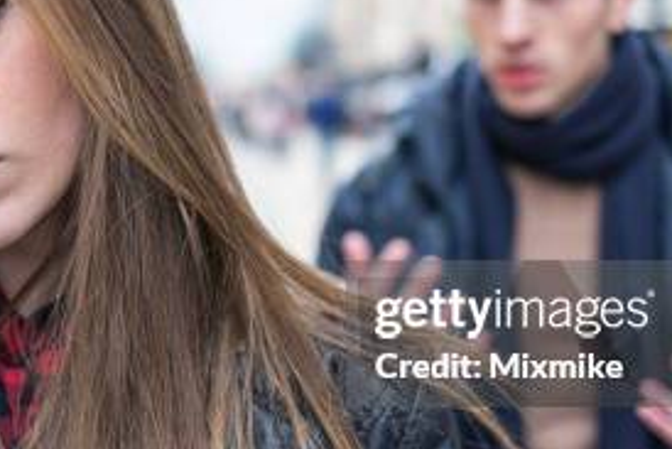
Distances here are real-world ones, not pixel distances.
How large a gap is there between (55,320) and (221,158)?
18 cm

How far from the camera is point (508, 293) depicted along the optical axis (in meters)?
1.03

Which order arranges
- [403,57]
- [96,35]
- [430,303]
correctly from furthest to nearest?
[403,57], [430,303], [96,35]

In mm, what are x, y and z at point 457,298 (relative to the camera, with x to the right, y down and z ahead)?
(105, 64, 1004)

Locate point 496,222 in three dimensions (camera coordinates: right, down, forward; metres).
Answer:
(0.17, 0.00, 1.21)

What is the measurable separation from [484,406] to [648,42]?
0.52 meters

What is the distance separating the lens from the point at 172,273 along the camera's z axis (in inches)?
33.6

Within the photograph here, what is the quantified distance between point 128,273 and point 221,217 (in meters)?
0.08

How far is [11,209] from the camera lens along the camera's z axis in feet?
2.57

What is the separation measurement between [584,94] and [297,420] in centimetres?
54

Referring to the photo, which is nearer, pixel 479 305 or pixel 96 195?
pixel 96 195

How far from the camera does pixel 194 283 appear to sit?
0.87 metres

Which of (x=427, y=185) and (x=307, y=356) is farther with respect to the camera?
(x=427, y=185)

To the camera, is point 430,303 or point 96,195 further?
point 430,303

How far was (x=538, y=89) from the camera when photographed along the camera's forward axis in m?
1.20

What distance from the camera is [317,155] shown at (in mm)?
7609

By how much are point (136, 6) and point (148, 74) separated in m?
0.05

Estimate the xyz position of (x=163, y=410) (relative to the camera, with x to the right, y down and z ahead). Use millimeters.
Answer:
(-127, 137, 823)

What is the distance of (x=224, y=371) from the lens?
834 millimetres

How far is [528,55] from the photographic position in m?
1.21

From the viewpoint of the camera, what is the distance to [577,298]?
3.37 ft

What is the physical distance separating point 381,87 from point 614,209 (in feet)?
33.4

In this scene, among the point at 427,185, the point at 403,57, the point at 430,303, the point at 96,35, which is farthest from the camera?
the point at 403,57
